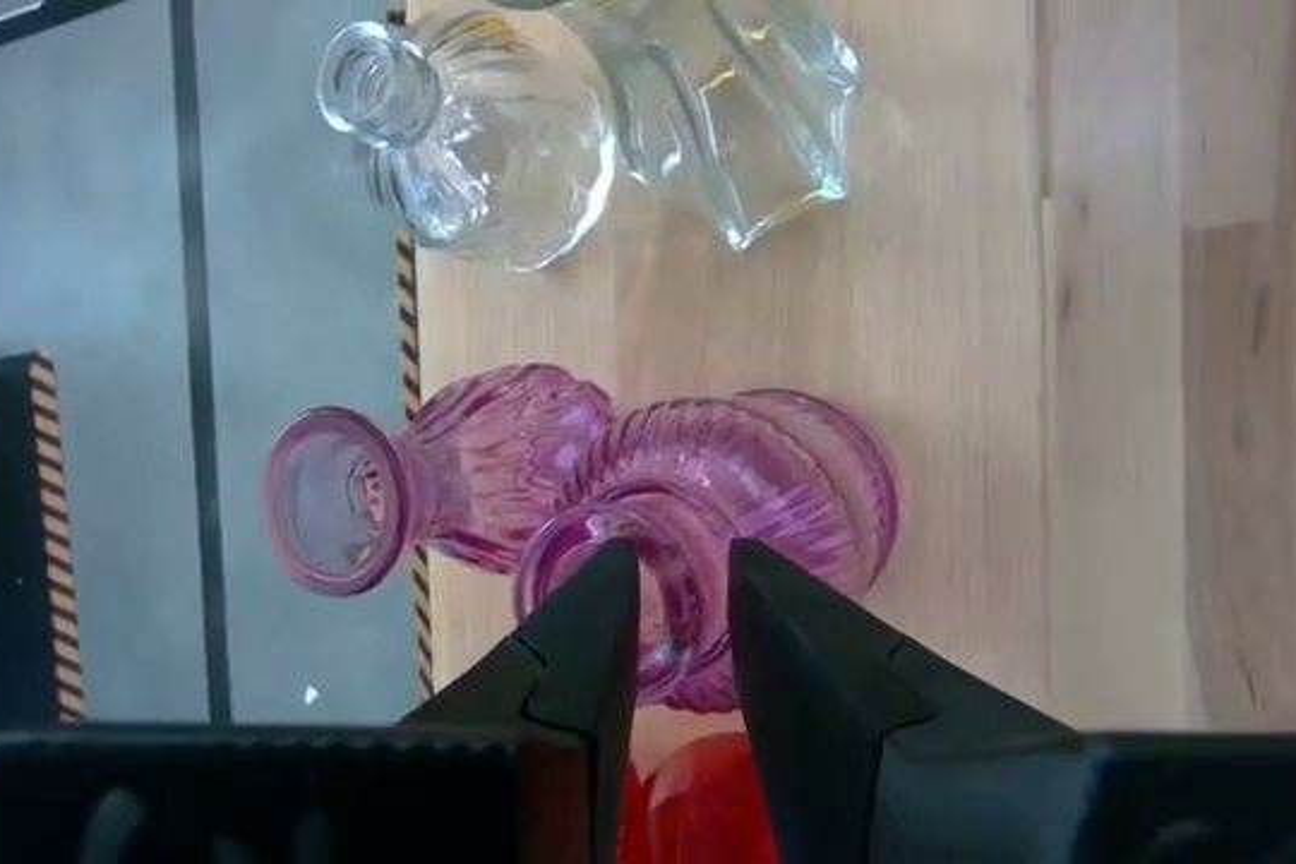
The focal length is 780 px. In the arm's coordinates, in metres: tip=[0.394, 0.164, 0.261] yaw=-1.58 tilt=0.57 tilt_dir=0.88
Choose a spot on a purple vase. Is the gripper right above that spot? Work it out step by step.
Purple vase: pixel (450, 483)
Where the gripper would land: (913, 478)
Error right in the image ≈ -0.067 m
Error up in the image ≈ 0.010 m
Image right, in the arm's axes = (cos(yaw), sin(yaw)) = (cos(-1.58), sin(-1.58)) = (-0.009, -1.000)
Image up, in the arm's axes = (-sin(yaw), cos(yaw)) = (1.000, -0.009)
Move = error right * image right + error up * image up = -0.067 * (-0.009, -1.000) + 0.010 * (1.000, -0.009) = (0.011, 0.067) m
Goal = tip + move = (0.394, 0.164) + (0.011, 0.067) = (0.405, 0.231) m
Distance to move = sqrt(0.011^2 + 0.067^2) = 0.068 m
Lined up (within 0.02 m)? 0.068 >= 0.02, so no
